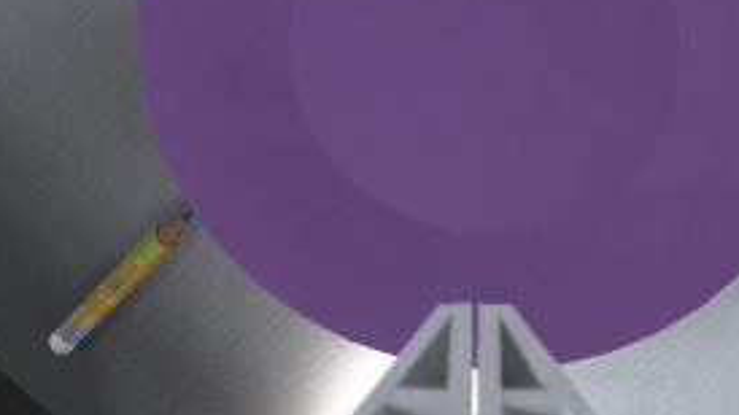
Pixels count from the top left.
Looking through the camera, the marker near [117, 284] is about 33 cm away.
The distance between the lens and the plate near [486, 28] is 25 cm.
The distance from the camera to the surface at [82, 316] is 34 cm.
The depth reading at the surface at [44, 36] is 29 cm.
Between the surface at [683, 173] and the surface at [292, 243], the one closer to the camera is the surface at [683, 173].
